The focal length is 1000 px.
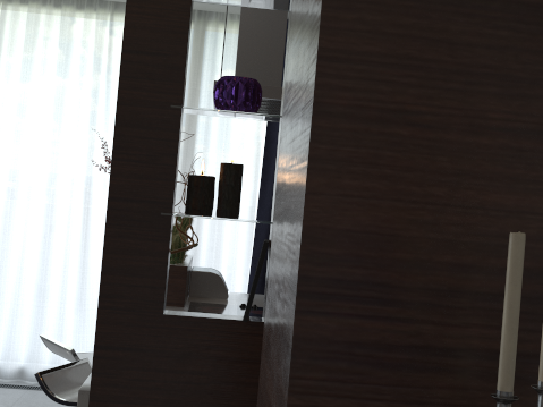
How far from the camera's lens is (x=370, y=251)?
106cm

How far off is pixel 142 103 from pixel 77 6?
4.24m

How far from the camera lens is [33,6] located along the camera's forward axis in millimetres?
6654

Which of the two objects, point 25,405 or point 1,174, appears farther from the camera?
point 1,174

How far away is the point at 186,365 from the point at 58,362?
4153mm

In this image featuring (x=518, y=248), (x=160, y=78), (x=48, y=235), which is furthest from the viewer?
(x=48, y=235)

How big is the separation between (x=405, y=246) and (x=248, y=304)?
5.51ft

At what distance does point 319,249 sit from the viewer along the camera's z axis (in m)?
1.06

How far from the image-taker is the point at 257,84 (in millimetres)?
2751

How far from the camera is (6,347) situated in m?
6.67

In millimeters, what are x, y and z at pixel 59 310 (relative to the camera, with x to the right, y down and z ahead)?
(-1397, 702, 6687)

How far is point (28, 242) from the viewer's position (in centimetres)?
668

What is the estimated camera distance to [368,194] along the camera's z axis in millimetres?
1063

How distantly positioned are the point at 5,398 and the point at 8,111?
1.88 m

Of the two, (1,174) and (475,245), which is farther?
(1,174)

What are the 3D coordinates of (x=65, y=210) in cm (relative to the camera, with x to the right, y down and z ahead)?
(-137, 4, 672)

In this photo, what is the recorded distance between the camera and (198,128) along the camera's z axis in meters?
6.77

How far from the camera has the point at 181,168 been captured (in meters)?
6.70

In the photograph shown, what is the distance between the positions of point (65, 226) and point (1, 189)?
484 mm

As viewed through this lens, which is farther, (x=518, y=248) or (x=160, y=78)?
(x=160, y=78)

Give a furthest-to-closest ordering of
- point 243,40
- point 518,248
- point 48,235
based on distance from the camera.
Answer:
point 48,235
point 243,40
point 518,248

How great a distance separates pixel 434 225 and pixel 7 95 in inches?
235

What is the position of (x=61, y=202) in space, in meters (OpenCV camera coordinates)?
(-1.39, -0.01, 6.73)
